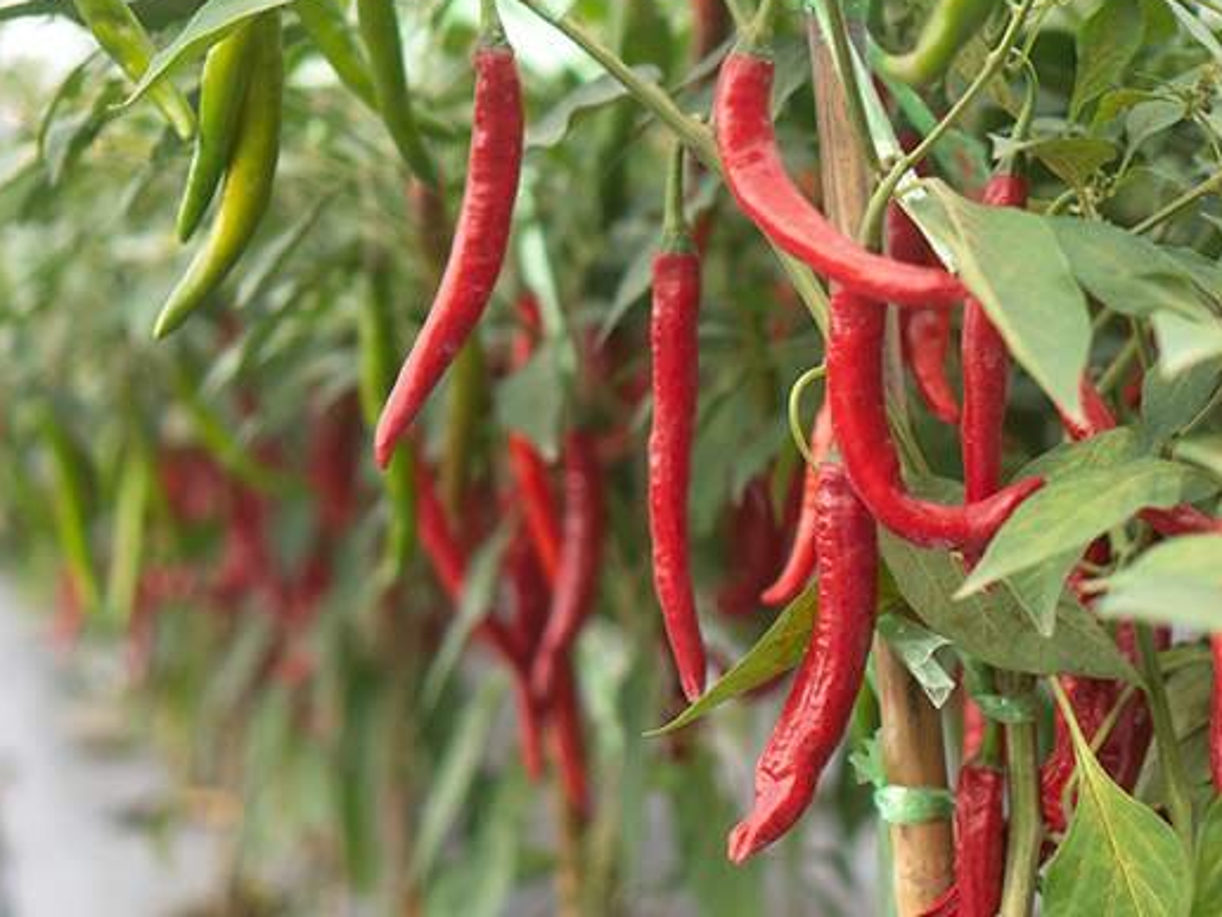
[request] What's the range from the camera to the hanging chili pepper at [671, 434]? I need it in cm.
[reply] 50.4 cm
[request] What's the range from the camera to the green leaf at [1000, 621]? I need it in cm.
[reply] 45.6 cm
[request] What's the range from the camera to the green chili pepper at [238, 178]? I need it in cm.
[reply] 51.7 cm
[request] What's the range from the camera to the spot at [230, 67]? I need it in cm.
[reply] 50.2 cm
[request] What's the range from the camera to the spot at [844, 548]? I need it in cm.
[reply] 45.9 cm
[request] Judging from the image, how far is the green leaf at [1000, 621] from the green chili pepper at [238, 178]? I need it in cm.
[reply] 24.1 cm
